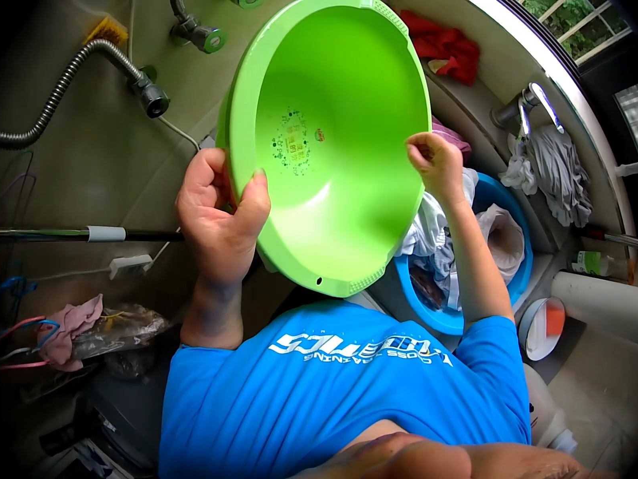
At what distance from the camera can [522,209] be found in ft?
1.498

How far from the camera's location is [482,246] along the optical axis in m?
0.292

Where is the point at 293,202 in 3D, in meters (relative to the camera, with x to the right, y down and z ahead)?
(-0.046, -0.066, 0.435)

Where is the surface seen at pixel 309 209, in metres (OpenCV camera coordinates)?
(-0.017, -0.053, 0.433)

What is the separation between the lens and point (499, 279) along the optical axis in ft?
0.921

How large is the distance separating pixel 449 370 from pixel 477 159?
21.03 inches

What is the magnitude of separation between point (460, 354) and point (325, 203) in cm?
32.9

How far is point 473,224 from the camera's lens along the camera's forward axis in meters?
0.293

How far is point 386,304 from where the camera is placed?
0.656m

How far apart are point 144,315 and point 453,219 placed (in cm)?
80.3

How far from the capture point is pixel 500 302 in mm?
271

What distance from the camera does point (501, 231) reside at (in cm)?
54.8

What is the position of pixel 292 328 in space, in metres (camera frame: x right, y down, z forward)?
(-0.032, 0.106, 0.278)

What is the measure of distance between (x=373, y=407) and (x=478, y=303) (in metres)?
0.232

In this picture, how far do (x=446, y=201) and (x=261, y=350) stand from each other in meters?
0.298

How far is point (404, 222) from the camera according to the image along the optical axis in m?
0.398

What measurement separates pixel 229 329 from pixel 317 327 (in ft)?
0.355

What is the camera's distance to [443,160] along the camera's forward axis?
0.286 meters
